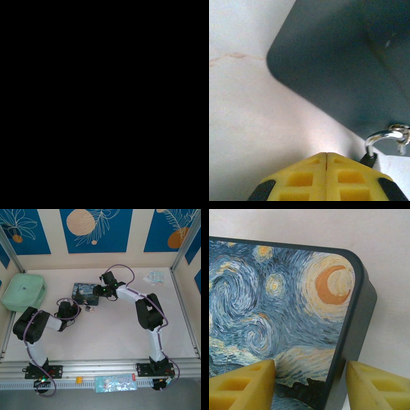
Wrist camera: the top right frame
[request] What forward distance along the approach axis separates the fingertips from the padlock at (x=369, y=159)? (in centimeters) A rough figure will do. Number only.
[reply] 2
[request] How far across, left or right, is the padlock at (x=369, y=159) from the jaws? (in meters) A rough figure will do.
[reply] right by 0.03
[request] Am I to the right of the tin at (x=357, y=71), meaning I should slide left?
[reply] No.
